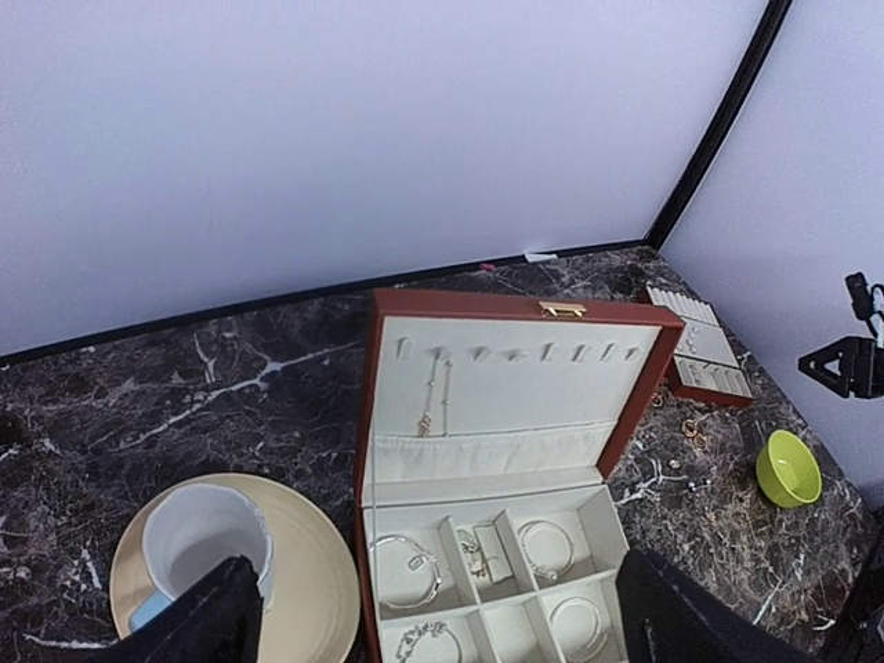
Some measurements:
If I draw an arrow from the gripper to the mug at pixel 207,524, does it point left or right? left
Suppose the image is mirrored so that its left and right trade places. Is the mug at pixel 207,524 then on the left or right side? right
